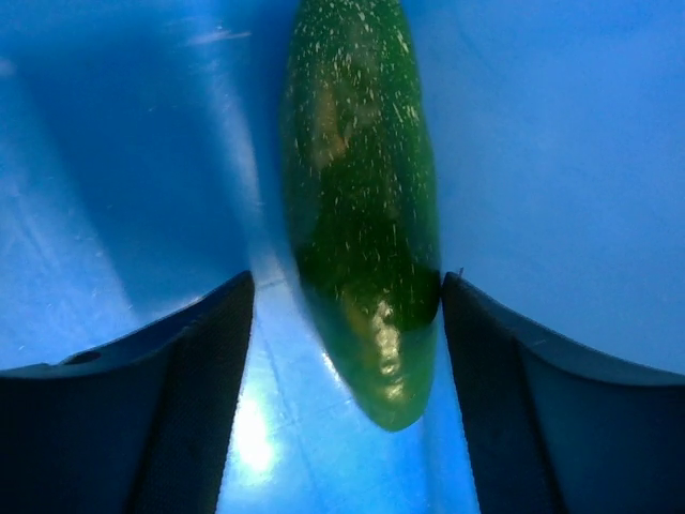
Q: is the spot at pixel x=110, y=357 closer than 5 in to the camera
[A] Yes [B] No
A: [A]
Q: what is distance of the cucumber @ x=364, y=214 to the camera
[A] 4 in [B] 16 in [C] 8 in
A: [A]
Q: Quick one: depth of the spot at pixel x=96, y=91?
[A] 7 in [B] 5 in
A: [B]
Q: Tell me how far into the scene the spot at pixel x=496, y=334 sits, measured from the camera.
[A] 2 in [B] 4 in
A: [B]
Q: At what distance from the camera does the spot at pixel x=324, y=205 appear?
[A] 4 in [B] 3 in
A: [A]
